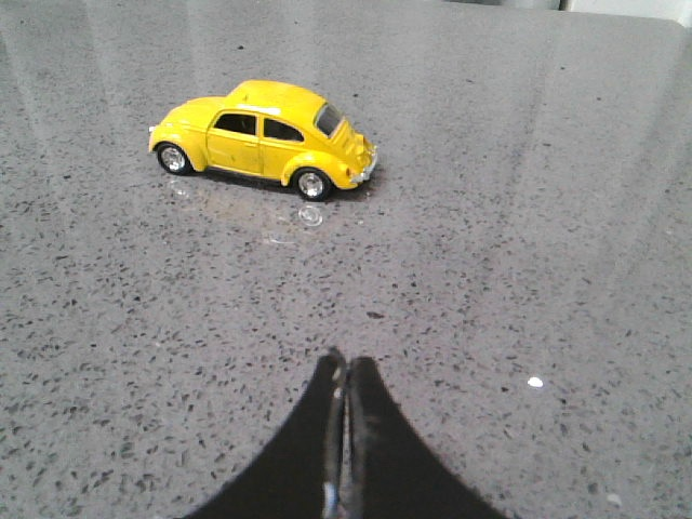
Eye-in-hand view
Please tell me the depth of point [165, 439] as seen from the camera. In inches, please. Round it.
6 in
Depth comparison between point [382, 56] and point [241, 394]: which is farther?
point [382, 56]
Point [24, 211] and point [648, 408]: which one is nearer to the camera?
point [648, 408]
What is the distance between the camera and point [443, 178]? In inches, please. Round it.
11 in
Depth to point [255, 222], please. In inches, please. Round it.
9 in
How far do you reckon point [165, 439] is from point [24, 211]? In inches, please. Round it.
6 in
